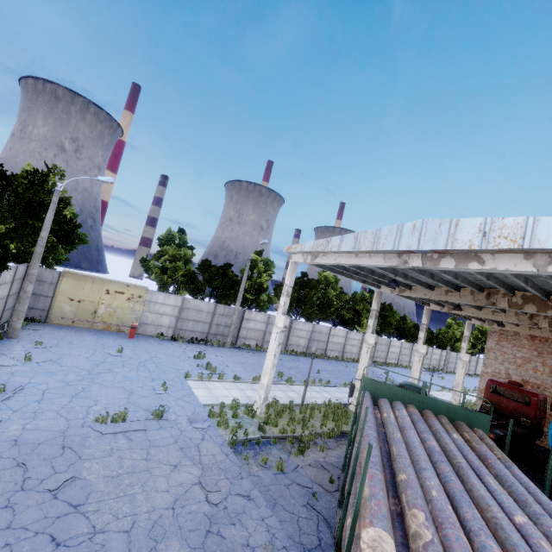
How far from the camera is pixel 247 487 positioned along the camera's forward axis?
26.8ft

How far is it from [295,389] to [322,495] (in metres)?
9.99

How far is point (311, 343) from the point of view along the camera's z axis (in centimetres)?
3225

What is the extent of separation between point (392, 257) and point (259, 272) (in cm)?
2204

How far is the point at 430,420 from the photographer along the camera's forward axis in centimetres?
673

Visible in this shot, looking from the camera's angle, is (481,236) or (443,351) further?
(443,351)

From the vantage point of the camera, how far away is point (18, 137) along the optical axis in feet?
225

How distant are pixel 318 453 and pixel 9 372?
518 inches

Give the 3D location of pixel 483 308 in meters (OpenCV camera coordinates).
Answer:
(13.42, 2.09, 17.86)

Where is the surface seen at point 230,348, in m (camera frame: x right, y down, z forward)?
(-4.20, 6.76, 25.59)

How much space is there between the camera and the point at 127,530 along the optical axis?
5992 millimetres

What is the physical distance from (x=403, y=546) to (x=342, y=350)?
109ft

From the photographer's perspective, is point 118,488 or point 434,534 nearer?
point 434,534

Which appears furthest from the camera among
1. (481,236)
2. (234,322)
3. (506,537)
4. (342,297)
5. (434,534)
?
(342,297)

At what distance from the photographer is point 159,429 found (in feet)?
33.0

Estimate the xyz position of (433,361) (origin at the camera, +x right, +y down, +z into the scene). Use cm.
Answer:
(2672, 1457, 4684)

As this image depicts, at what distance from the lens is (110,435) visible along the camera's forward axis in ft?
29.6

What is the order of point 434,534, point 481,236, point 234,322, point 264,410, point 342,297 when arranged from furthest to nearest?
point 342,297, point 234,322, point 264,410, point 481,236, point 434,534

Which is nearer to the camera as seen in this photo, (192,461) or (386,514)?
(386,514)

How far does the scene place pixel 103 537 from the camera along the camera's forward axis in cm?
570

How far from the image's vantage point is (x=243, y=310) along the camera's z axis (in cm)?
2712

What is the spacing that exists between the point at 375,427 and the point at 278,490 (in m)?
4.90

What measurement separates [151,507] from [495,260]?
33.9 feet
